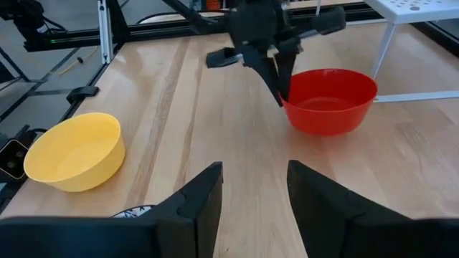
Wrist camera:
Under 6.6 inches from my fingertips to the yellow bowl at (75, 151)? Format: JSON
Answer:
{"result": false}
